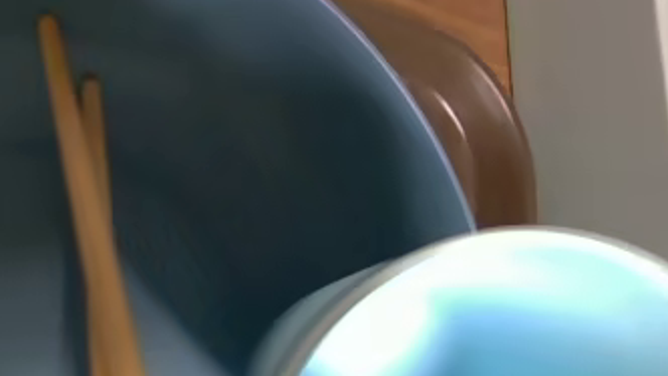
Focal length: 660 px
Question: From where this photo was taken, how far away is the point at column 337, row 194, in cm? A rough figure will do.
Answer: 17 cm

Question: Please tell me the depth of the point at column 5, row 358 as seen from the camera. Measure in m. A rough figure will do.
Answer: 0.14 m

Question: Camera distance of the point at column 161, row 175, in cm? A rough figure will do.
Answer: 17 cm

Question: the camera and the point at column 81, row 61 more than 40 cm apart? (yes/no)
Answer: no

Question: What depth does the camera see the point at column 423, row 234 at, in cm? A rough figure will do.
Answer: 17 cm

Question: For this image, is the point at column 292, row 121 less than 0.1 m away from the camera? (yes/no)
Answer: no

